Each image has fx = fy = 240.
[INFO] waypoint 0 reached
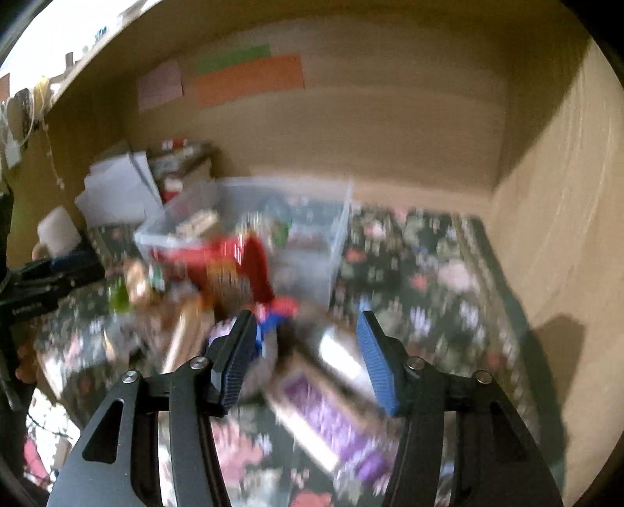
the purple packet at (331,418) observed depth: 134 mm
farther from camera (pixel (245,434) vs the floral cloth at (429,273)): the floral cloth at (429,273)
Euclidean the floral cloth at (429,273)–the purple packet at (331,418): 204 mm
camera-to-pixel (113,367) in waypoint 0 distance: 179 mm
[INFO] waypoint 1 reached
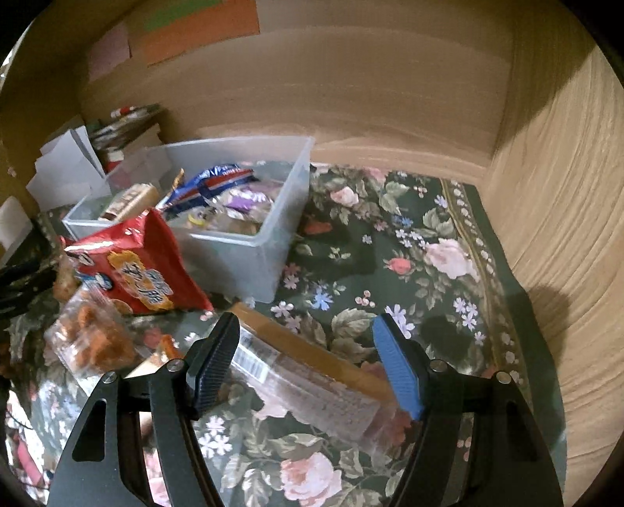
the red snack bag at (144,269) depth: 131 mm
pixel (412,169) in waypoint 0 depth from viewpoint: 332 mm
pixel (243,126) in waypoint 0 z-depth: 362 mm
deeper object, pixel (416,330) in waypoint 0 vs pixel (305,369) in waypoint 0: pixel (416,330) in waypoint 0
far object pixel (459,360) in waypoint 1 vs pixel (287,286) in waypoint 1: pixel (287,286) in waypoint 1
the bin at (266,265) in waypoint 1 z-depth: 148 mm
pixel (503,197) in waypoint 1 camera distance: 211 mm
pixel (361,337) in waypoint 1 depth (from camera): 158 mm
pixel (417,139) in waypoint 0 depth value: 299 mm
